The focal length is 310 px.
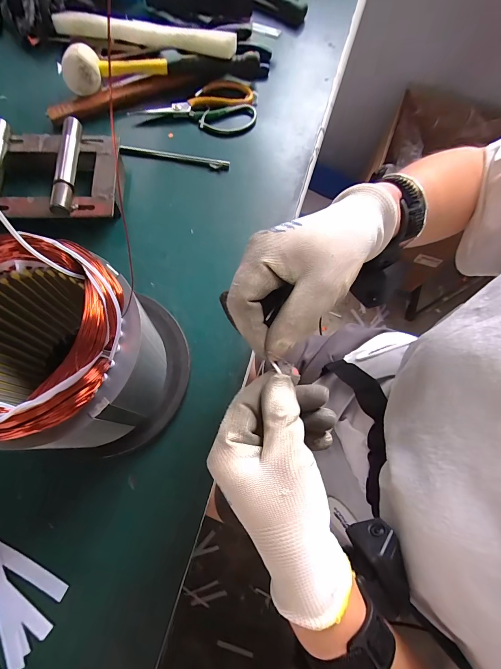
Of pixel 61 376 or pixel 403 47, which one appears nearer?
pixel 61 376

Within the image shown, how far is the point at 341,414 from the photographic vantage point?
0.395 m

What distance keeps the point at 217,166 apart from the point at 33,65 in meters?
0.382

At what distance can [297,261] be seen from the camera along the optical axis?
20.2 cm

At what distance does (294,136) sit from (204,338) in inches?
14.04

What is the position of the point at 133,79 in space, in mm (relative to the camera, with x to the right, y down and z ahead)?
(-180, -381, 494)

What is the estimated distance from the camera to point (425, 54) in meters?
0.985

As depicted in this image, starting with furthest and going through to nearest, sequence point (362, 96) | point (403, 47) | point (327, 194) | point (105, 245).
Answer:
point (327, 194)
point (362, 96)
point (403, 47)
point (105, 245)

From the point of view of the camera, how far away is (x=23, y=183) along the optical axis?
0.451m

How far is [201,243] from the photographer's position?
0.431m

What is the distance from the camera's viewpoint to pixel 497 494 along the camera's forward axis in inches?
7.18

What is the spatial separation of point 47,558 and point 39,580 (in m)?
0.019

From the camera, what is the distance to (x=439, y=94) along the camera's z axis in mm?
986

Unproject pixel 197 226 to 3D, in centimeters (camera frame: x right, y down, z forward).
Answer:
(-7.6, -14.5, 43.8)

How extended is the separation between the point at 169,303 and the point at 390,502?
0.313m

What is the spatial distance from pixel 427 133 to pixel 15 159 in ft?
3.979

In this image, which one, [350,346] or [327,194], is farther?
[327,194]

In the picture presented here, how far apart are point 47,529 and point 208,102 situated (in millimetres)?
615

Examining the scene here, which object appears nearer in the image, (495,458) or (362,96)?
(495,458)

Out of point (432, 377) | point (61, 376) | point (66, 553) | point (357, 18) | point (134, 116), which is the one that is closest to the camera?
point (61, 376)

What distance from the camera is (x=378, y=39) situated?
2.859 ft

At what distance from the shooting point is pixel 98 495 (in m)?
0.306

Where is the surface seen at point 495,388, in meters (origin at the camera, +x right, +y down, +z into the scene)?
(0.157, 0.037, 0.204)
